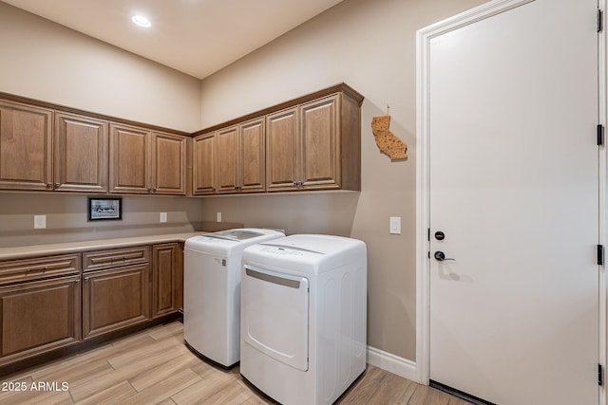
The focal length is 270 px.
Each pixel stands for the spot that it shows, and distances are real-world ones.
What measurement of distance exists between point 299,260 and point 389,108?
53.3 inches

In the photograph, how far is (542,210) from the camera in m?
1.55

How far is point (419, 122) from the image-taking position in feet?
6.40

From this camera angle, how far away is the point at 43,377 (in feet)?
6.69

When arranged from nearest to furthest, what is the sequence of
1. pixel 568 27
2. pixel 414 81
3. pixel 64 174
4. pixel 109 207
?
pixel 568 27
pixel 414 81
pixel 64 174
pixel 109 207

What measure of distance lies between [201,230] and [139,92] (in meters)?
1.87

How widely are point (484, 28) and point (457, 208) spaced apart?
1140 millimetres

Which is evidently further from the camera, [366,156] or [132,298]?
[132,298]

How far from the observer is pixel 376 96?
217 cm

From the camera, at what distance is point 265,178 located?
99.3 inches

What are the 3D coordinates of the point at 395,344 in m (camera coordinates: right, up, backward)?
(0.69, -1.07, -2.06)

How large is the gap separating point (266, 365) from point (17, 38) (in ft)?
11.3

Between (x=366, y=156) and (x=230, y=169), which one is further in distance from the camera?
(x=230, y=169)

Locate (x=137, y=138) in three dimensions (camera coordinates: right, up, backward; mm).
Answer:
(-1790, 683, -2947)

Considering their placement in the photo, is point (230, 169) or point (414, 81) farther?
point (230, 169)

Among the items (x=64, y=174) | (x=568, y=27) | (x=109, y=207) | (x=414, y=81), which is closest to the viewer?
(x=568, y=27)

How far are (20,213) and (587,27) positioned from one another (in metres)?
4.26

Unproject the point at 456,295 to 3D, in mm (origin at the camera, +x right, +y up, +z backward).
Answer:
(1014, -619, -1825)

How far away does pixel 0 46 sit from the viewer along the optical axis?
7.68ft

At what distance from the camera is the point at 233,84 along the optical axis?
133 inches

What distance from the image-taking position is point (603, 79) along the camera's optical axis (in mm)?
1397

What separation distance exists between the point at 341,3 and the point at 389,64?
792 millimetres

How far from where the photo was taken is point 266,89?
2.99 meters
